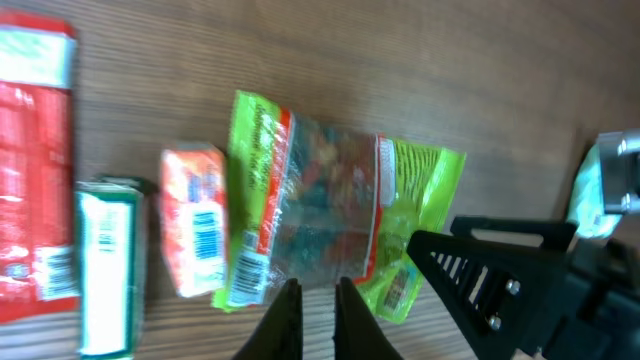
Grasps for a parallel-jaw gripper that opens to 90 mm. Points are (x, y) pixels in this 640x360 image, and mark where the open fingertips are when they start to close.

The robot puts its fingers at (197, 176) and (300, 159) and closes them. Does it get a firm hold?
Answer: No

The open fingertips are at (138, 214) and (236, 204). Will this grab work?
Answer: Yes

